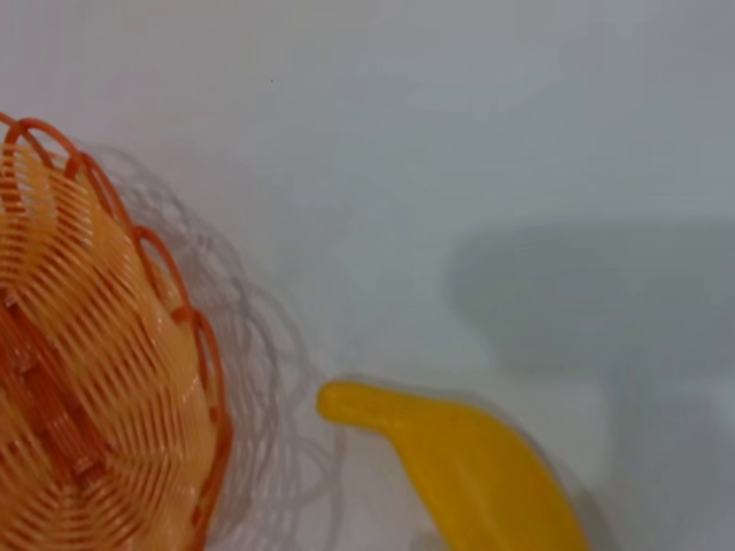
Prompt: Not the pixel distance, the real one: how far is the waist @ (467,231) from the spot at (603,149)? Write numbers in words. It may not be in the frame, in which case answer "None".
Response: None

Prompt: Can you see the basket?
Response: yes

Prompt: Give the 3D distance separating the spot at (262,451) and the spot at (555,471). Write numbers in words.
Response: nine centimetres

